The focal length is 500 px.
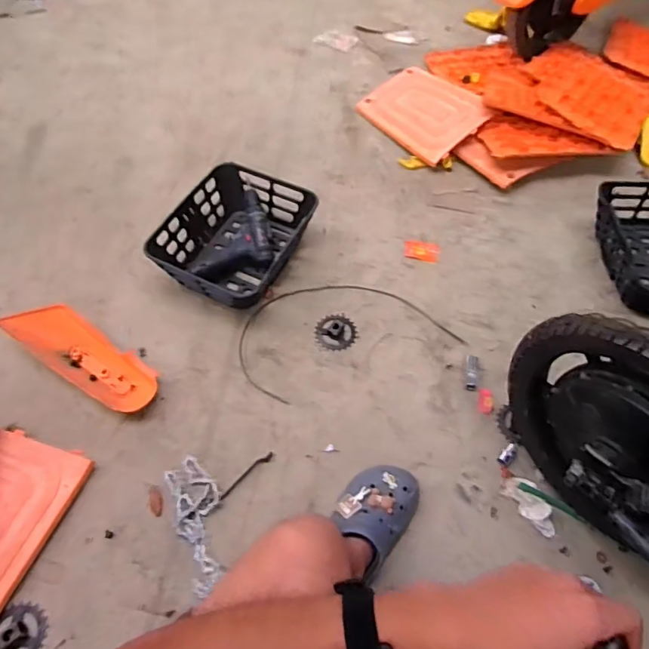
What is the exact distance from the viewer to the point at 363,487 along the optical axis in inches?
32.18

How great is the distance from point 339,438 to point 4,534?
0.563 m

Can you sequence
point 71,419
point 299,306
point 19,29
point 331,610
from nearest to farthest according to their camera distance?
point 331,610 → point 71,419 → point 299,306 → point 19,29

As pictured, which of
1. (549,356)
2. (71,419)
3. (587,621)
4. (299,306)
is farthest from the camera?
(299,306)

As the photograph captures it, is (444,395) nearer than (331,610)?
No

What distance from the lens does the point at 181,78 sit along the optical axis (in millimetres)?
1472

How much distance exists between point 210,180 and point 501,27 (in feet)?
3.790

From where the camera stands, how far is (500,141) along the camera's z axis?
1.282m

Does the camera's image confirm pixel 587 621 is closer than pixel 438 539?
Yes

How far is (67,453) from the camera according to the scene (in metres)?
0.863

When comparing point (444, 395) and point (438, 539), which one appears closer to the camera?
point (438, 539)

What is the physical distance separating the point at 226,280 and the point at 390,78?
811 millimetres

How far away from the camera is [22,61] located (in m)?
1.516

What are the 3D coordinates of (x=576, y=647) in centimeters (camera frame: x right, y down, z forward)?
(15.4, 19.8, 31.0)

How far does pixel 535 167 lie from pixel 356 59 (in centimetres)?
69.3

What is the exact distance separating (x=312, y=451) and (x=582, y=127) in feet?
3.476

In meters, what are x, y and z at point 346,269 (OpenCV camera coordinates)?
(0.047, -0.119, 1.100)

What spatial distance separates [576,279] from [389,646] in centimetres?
101.2

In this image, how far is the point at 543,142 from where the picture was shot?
1256mm

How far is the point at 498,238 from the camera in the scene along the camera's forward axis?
4.004ft

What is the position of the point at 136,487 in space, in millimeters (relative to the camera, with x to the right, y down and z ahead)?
(-325, 283, 873)

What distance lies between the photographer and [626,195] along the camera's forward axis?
45.98 inches

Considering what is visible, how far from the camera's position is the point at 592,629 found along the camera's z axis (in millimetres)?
311
